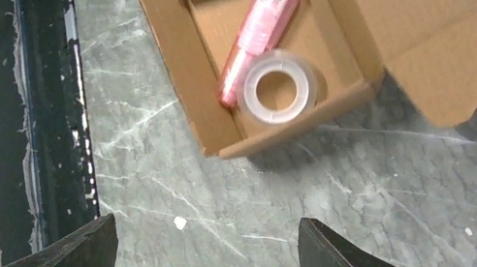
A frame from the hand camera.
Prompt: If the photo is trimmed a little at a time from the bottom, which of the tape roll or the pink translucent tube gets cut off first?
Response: the tape roll

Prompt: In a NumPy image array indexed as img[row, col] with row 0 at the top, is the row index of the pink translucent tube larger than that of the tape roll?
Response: no

